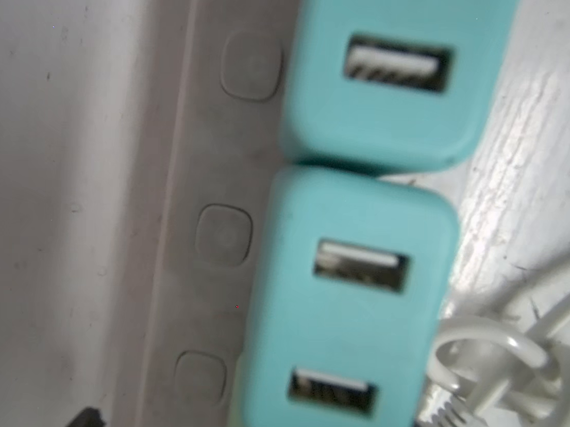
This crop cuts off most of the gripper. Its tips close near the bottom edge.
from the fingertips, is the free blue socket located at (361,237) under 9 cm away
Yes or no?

Yes

